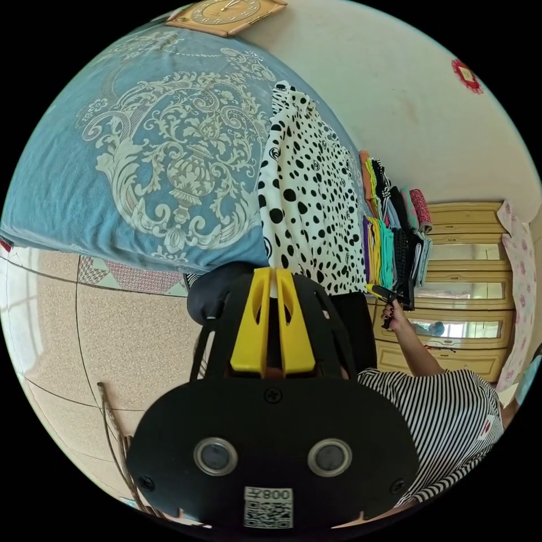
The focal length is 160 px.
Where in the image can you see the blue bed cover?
(141, 147)

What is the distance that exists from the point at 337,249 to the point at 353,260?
13.3 centimetres

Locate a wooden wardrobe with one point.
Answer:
(463,283)

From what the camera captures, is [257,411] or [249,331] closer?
[257,411]

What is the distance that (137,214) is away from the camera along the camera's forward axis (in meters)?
0.14

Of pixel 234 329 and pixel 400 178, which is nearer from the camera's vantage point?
pixel 234 329

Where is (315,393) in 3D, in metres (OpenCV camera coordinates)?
(0.015, 0.043, 0.047)

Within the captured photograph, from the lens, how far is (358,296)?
61.8 cm

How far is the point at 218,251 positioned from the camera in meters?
0.23

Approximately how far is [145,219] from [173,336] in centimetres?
66.2

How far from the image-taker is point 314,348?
0.222 feet

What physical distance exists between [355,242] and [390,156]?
100.4 centimetres

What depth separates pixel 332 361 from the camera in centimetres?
6.2

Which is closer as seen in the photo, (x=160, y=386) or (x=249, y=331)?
(x=249, y=331)

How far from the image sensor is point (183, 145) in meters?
0.17

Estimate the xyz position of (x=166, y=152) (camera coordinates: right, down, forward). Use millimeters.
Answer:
(-150, -170, 149)

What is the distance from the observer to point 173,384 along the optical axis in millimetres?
586

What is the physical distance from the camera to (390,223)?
108.7 centimetres

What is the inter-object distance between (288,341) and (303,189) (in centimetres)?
36.6
